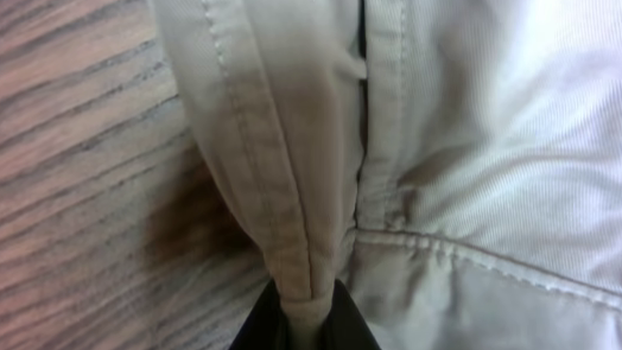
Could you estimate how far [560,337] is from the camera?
0.138 metres

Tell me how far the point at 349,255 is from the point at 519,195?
5.9cm

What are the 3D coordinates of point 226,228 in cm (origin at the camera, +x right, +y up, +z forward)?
(-2.4, -1.5, 11.1)

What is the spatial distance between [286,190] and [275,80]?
3.0cm

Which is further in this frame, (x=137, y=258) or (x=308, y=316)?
(x=137, y=258)

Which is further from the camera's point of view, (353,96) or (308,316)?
(353,96)

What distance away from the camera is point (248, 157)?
0.104 meters

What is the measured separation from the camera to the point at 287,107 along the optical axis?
103 millimetres

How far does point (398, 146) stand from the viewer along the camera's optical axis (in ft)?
0.382

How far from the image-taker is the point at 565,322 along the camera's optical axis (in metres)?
0.137

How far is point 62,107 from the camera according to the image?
9.8 centimetres

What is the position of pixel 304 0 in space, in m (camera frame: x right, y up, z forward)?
(-0.002, 0.047, 0.101)

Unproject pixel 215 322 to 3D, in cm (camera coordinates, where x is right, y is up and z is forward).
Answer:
(-2.8, -4.3, 11.5)

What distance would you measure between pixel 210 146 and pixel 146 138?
1.7 cm

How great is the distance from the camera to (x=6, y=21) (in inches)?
3.62

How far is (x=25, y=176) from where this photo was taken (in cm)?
9.9

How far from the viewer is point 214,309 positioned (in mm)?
114

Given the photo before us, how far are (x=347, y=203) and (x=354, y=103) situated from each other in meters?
0.029

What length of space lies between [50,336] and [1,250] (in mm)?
27

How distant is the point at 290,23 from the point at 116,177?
6.2 cm
